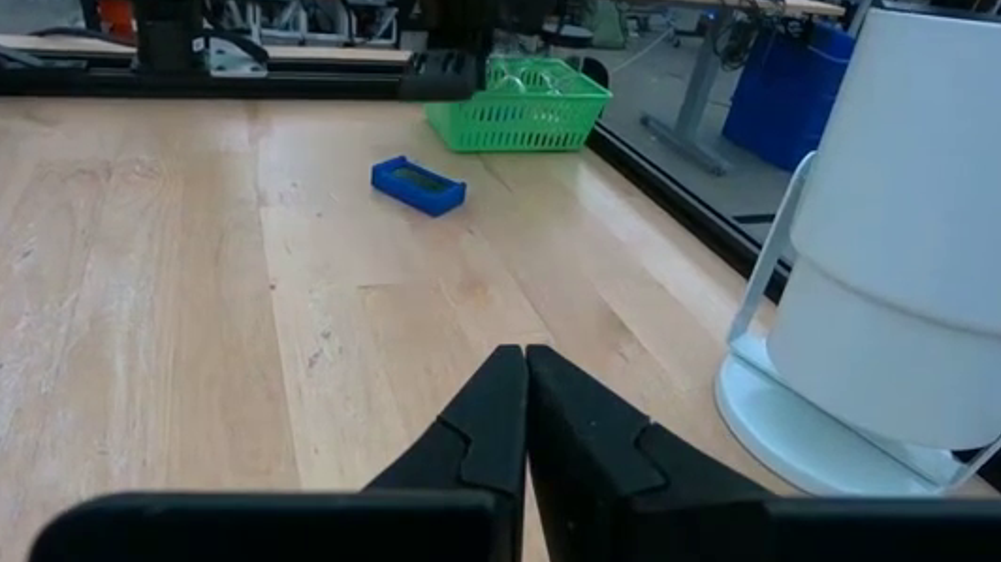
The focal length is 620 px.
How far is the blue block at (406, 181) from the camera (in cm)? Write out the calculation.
True span: about 6.9 cm
Opposite edges: (373, 167), (460, 204)
Span in pixels = sqrt((460 - 373)^2 + (204 - 167)^2) = 95 px
Depth = focal length * true span / span in pixels = 620 * 6.9 / 95 = 45.0 cm
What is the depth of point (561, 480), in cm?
7.7
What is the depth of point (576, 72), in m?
0.56
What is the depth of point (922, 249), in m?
0.20
